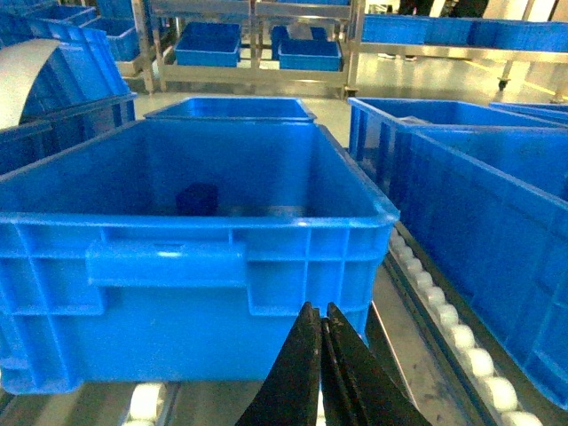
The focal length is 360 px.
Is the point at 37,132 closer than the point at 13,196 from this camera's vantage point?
No

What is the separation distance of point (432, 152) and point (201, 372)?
0.435 metres

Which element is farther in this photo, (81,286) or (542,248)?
(542,248)

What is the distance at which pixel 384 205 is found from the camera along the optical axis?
0.278m

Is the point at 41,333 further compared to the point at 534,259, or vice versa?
the point at 534,259

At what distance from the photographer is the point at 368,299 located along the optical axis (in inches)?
11.29

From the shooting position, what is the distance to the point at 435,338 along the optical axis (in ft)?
1.405

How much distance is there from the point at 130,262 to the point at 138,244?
0.50 inches

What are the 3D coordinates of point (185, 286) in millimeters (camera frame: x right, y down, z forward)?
(-72, 43, 241)

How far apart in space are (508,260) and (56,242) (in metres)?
0.401

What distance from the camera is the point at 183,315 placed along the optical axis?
0.274 m

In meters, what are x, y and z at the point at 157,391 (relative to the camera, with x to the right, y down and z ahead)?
(-0.119, 0.150, 0.314)

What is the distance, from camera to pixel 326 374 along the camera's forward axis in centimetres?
8.1

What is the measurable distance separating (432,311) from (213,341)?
0.954ft

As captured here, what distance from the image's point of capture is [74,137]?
0.717m

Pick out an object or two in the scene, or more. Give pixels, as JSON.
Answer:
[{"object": "container", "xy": [178, 230]}]

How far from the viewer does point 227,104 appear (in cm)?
105.5

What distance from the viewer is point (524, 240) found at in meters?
0.342
